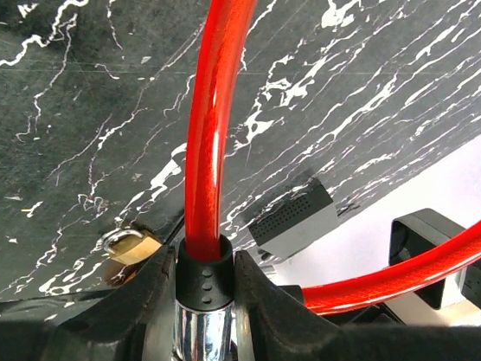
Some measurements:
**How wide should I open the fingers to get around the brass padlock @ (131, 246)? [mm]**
That'd be about 39 millimeters.

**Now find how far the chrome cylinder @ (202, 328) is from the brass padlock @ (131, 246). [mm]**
That's roughly 180 millimeters.

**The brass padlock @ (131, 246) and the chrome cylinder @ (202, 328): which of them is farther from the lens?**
The brass padlock.

